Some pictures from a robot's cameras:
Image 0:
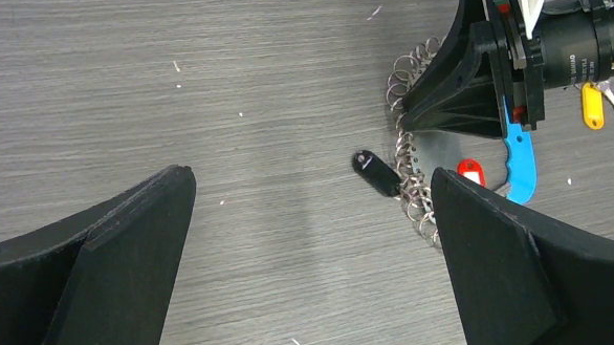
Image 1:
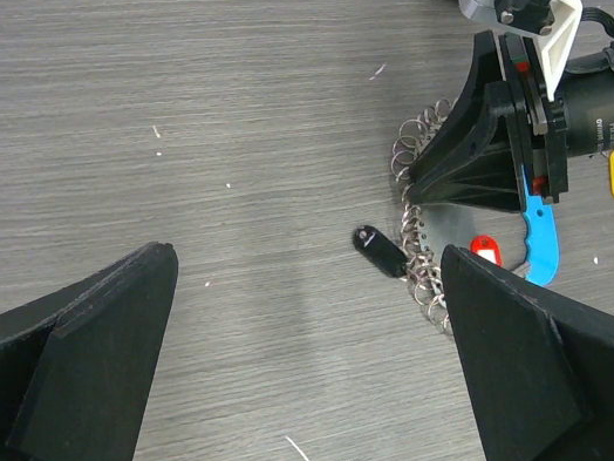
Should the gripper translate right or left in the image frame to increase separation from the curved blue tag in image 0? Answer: left
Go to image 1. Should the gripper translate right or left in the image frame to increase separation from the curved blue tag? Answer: left
